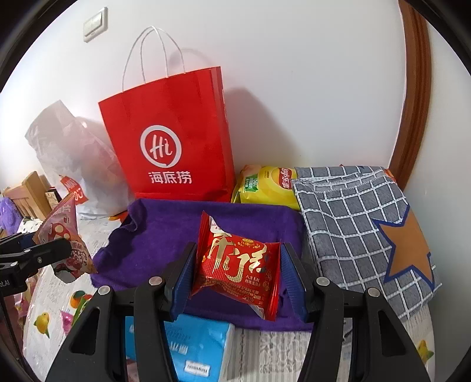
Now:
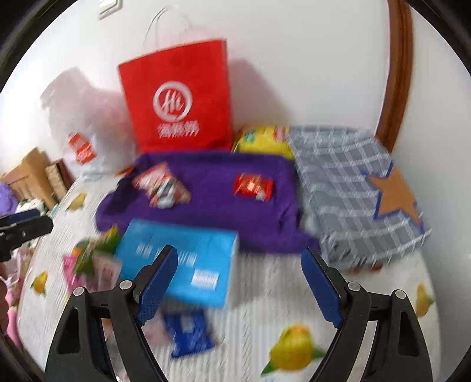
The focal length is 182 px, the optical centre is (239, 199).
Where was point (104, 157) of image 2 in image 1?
[96, 202]
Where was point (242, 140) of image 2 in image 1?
[243, 187]
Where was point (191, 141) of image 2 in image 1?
[185, 190]
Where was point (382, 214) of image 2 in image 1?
[393, 274]
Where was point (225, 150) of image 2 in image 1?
[224, 202]
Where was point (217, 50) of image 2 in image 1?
[208, 85]
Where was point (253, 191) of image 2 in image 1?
hidden
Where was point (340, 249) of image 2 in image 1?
hidden
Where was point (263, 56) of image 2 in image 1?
[265, 83]
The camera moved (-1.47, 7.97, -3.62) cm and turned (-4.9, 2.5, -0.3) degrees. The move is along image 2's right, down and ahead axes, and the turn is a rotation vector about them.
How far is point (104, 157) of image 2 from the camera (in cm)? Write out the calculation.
Match in image 1: (96, 202)
Lens distortion: too large to triangulate
Estimated depth ≈ 34.9 cm
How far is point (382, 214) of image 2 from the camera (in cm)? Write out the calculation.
Match in image 1: (393, 274)
Lens distortion: too large to triangulate
Estimated depth ≈ 25.8 cm
